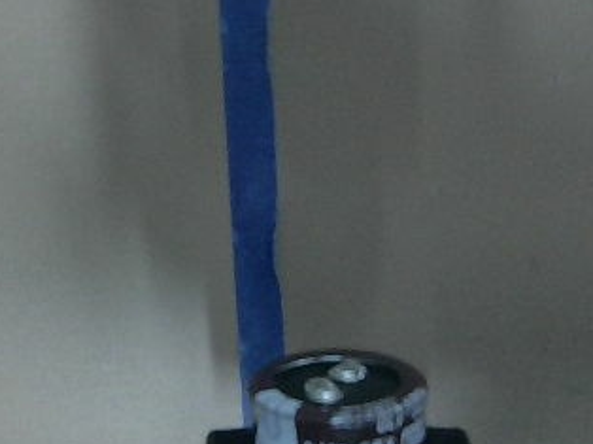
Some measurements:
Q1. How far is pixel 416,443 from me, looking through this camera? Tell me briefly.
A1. About 14.2 cm.

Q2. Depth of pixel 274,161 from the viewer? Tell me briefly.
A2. Around 17.5 cm.

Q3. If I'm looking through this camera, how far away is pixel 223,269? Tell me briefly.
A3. Depth: 18.2 cm.

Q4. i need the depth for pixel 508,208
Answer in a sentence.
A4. Its depth is about 17.7 cm.

